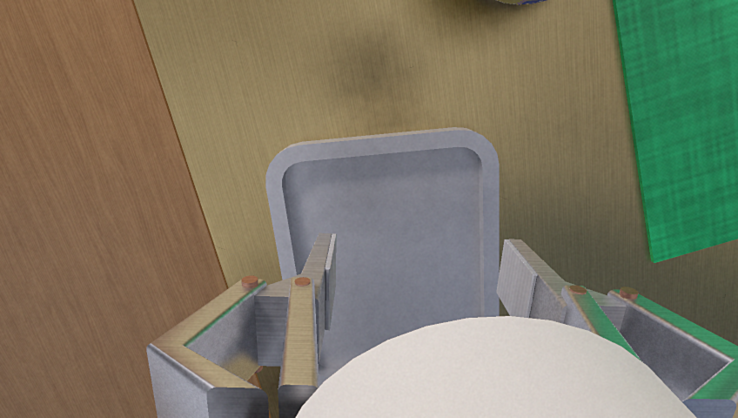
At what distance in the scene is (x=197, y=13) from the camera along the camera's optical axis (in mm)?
187

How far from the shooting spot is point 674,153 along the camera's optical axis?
20.3 cm

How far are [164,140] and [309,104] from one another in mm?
829

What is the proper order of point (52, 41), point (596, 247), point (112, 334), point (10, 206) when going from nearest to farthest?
point (596, 247), point (52, 41), point (10, 206), point (112, 334)

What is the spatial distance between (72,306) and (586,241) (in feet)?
3.97

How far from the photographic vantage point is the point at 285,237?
8.23 inches

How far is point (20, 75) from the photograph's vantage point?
866 mm

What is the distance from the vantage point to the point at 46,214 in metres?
0.96

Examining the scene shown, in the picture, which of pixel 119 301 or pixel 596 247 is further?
pixel 119 301

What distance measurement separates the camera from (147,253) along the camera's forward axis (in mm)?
991

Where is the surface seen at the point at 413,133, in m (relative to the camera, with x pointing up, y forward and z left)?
(0.035, 0.194, -0.021)

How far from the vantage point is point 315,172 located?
0.21 metres

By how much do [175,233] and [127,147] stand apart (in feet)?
0.72

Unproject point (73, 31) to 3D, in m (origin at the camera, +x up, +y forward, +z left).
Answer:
(0.361, 0.839, 0.602)

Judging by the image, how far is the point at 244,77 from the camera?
196 millimetres

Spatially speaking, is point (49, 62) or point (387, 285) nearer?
point (387, 285)

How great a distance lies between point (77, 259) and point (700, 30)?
3.921ft
